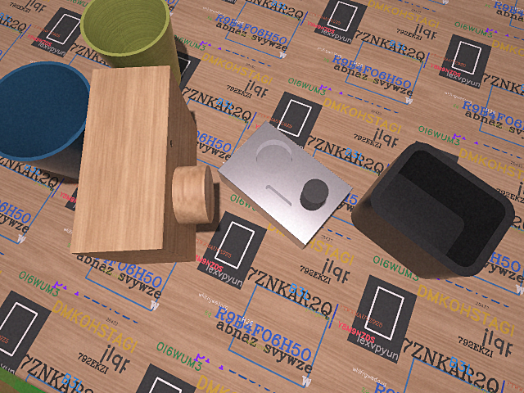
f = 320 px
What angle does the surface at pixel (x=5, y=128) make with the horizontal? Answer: 81 degrees
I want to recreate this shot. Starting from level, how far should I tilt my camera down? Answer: 74 degrees
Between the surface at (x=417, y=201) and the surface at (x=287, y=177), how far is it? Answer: 0.131 m
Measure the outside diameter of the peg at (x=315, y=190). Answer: 0.021 m
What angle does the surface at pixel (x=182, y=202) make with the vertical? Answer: 60 degrees
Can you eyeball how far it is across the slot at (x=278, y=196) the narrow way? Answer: 0.006 m
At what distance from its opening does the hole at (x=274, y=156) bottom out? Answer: 0.011 m
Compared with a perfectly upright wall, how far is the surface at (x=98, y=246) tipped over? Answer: 90 degrees
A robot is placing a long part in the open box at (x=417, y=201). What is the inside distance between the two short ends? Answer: 0.084 m
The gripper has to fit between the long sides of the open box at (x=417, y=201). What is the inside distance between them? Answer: 0.065 m
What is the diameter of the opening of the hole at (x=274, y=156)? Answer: 0.035 m
